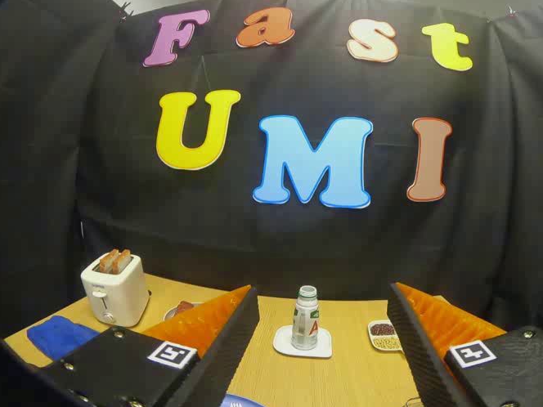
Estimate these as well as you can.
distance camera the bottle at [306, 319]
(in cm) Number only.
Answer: 53.4
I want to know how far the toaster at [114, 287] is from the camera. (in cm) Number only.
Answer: 52.1
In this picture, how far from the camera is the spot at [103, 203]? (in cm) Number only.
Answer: 92.3
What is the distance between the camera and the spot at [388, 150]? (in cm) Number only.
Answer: 71.7
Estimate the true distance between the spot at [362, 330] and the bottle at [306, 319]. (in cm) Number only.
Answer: 22.1
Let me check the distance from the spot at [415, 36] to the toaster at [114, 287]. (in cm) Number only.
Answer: 121.6
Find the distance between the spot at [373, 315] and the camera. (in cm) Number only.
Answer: 70.5
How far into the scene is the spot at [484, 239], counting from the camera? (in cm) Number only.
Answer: 66.0
